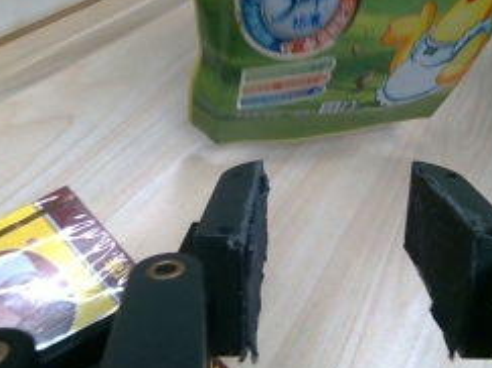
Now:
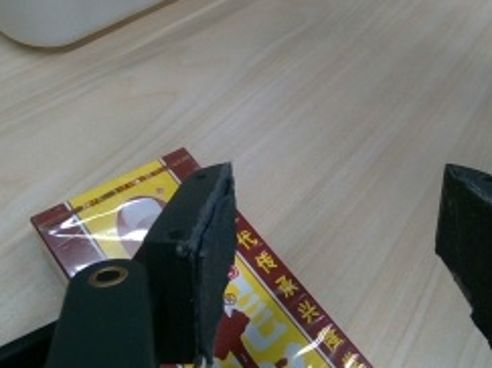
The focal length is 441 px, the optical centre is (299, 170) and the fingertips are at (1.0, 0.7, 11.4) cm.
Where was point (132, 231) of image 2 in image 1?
out of view
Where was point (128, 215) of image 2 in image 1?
out of view
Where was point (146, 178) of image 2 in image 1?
[16, 227]
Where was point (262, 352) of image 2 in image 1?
out of view
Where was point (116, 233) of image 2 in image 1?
out of view
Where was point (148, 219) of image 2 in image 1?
[16, 277]
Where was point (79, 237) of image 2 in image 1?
out of view
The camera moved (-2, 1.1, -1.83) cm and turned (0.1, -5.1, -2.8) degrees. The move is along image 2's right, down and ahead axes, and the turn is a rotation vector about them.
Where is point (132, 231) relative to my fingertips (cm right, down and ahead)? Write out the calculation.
Match in image 1: out of view, so can't triangulate
Depth ≈ 14.7 cm
Right of the camera = (x - centre x) * depth / focal length = (132 - 299) * 14.7 / 441 = -5.6 cm
Down from the camera = (y - centre y) * depth / focal length = (231 - 170) * 14.7 / 441 = 2.0 cm
Offset = (right, down, depth) - fingertips = (-5.6, 2.0, 14.7) - (1.0, 0.7, 11.4) = (-6.6, 1.3, 3.3) cm
Would the fingertips close on that exact spot? no
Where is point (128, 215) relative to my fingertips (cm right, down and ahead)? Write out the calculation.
Match in image 1: out of view, so can't triangulate
Depth ≈ 15.0 cm
Right of the camera = (x - centre x) * depth / focal length = (128 - 299) * 15.0 / 441 = -5.8 cm
Down from the camera = (y - centre y) * depth / focal length = (215 - 170) * 15.0 / 441 = 1.5 cm
Offset = (right, down, depth) - fingertips = (-5.8, 1.5, 15.0) - (1.0, 0.7, 11.4) = (-6.8, 0.8, 3.6) cm
Would the fingertips close on that exact spot? no
